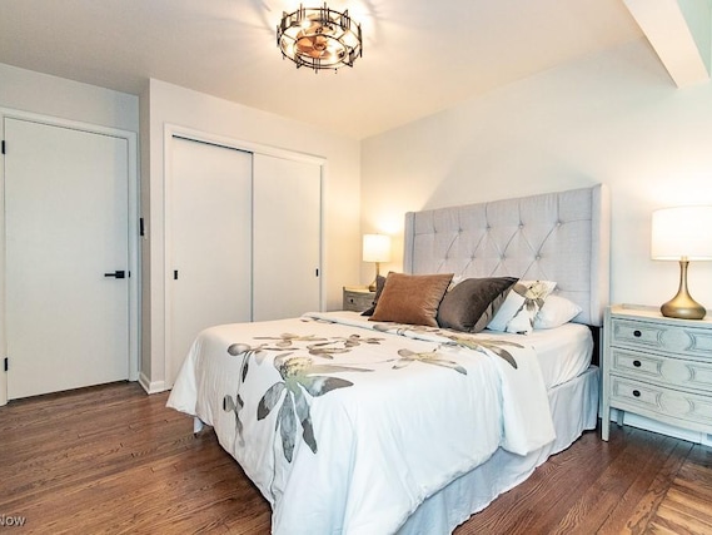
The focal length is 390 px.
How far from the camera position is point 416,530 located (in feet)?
4.23

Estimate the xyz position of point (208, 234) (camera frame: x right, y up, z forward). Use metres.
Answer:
(-1.24, 0.27, 3.29)

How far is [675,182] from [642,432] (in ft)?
4.71

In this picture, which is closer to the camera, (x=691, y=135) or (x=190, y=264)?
(x=691, y=135)

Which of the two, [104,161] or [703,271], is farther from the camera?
[104,161]

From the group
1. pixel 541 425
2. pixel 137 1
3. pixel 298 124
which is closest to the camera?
pixel 541 425

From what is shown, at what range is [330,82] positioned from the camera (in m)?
2.93

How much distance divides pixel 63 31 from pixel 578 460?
3.69m

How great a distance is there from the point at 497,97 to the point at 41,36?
3.07 m

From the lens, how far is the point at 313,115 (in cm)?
362

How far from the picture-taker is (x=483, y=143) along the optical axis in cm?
314

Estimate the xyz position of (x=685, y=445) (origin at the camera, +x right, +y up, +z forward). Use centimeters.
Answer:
(175, -95, 208)

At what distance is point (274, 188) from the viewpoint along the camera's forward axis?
3687 mm

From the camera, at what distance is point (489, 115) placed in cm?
309

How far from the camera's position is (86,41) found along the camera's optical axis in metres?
2.41

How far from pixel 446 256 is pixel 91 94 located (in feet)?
10.0

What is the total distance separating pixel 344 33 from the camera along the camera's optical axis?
201 cm

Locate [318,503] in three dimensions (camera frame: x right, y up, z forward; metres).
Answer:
(-0.11, -0.68, 1.13)

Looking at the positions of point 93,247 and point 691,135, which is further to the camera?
point 93,247

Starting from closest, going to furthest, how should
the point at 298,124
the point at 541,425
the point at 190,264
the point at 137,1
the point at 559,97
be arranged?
the point at 541,425
the point at 137,1
the point at 559,97
the point at 190,264
the point at 298,124

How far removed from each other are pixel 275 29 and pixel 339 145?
193 centimetres

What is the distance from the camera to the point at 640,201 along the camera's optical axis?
92.2 inches

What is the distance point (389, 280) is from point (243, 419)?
139 centimetres
